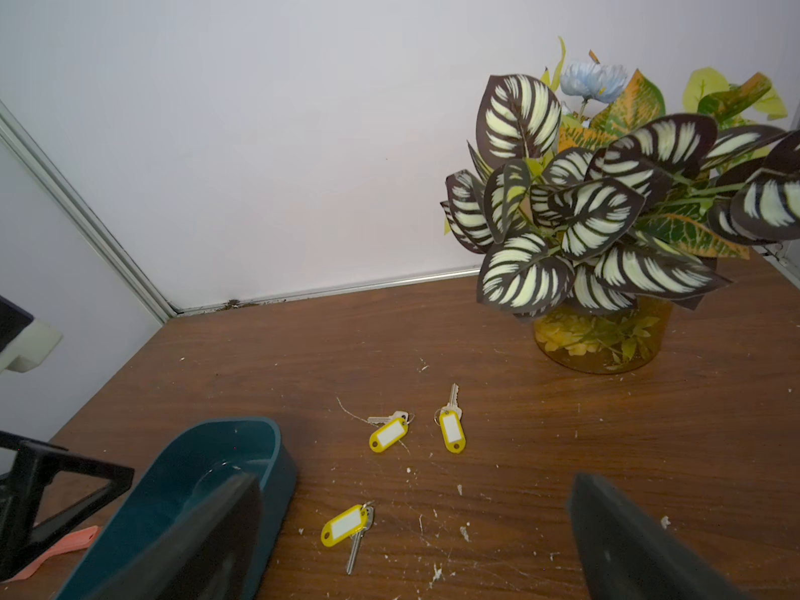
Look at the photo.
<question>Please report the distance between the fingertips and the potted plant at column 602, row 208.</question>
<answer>~18.4 centimetres</answer>
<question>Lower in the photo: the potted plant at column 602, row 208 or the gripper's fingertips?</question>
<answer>The gripper's fingertips</answer>
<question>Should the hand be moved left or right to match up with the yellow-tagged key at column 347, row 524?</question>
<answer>Left</answer>
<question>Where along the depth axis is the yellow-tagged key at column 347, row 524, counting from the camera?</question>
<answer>~33.6 centimetres</answer>
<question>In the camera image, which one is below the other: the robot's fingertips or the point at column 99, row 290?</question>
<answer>The robot's fingertips</answer>
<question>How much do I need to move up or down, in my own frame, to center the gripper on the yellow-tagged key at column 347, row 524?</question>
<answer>Down: 24.6 centimetres</answer>
